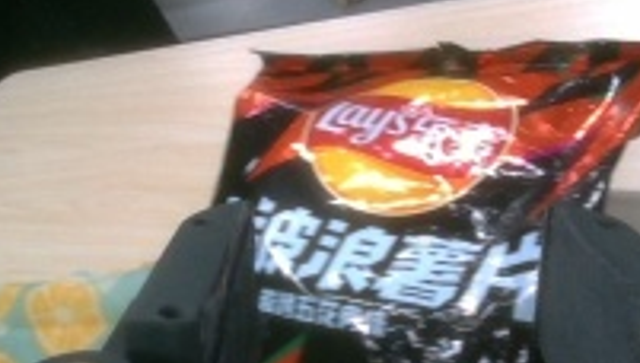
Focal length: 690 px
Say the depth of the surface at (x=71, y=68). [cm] The image puts the surface at (x=71, y=68) at a depth of 62.8 cm.
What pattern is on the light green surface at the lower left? Orange fruit slices
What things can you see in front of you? A chip bag, a table, a patterned cloth or mat, and gripper fingers
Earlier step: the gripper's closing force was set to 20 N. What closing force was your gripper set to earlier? It was set to 20 N.
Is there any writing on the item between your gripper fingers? Yes, there is writing on it.
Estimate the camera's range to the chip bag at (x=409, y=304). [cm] Judging by eye, the chip bag at (x=409, y=304) is 16.8 cm from the camera.
